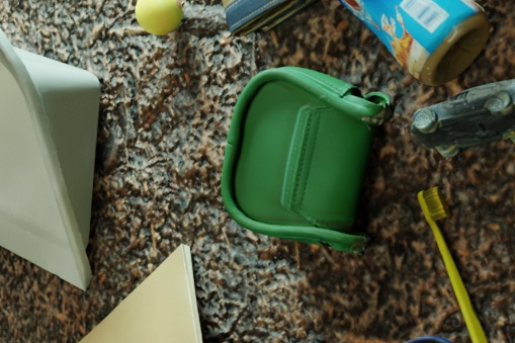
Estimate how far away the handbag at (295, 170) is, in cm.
69.4
